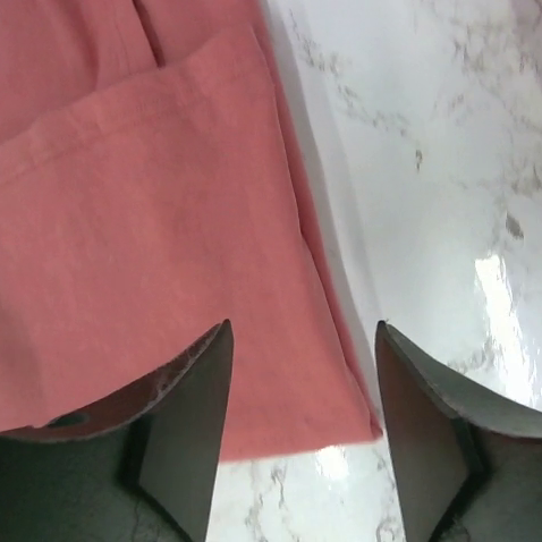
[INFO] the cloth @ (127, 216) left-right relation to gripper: left
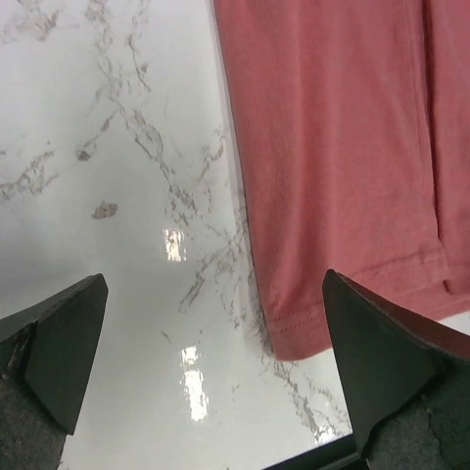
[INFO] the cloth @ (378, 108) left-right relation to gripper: right
